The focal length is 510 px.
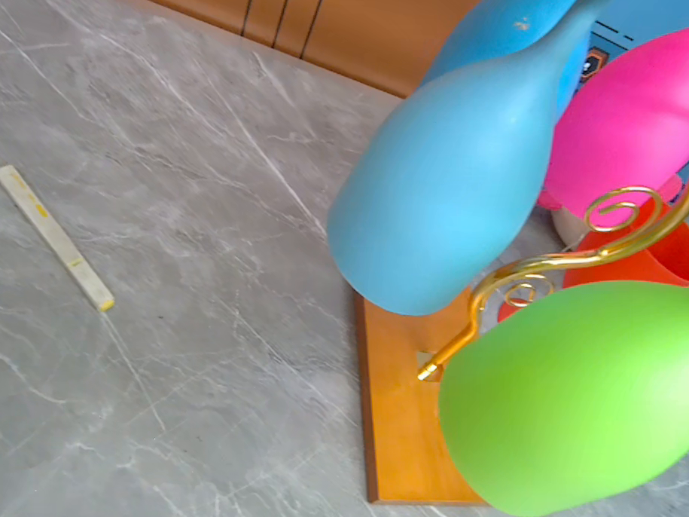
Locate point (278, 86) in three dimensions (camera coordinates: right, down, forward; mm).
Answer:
(-72, -173, 580)

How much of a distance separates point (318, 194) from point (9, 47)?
0.960 ft

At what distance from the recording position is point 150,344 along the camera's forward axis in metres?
0.37

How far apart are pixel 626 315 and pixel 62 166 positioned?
421mm

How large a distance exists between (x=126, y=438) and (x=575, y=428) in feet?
0.94

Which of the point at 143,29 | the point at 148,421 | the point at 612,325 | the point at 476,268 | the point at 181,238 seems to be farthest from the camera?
the point at 143,29

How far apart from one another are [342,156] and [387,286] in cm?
34.3

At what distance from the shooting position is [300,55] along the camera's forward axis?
0.65 metres

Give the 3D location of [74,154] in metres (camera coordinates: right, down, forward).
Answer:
(-0.225, -0.078, 0.433)

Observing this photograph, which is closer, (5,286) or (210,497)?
(210,497)

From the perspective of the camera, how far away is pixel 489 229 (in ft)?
0.68

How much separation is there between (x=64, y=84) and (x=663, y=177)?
18.88 inches

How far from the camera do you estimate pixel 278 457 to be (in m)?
0.37

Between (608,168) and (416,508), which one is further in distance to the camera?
(416,508)

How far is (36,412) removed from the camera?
0.32 metres

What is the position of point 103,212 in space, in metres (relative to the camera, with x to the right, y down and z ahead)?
(-0.194, -0.033, 0.416)

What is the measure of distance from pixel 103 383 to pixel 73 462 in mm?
52

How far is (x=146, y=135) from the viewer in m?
0.47

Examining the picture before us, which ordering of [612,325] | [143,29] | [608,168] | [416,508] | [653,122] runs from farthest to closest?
[143,29] > [416,508] > [608,168] > [653,122] > [612,325]

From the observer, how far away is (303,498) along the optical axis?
0.36 meters

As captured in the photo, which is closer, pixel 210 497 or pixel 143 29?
pixel 210 497

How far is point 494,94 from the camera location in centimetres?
19.0

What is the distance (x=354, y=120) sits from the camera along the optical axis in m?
0.60
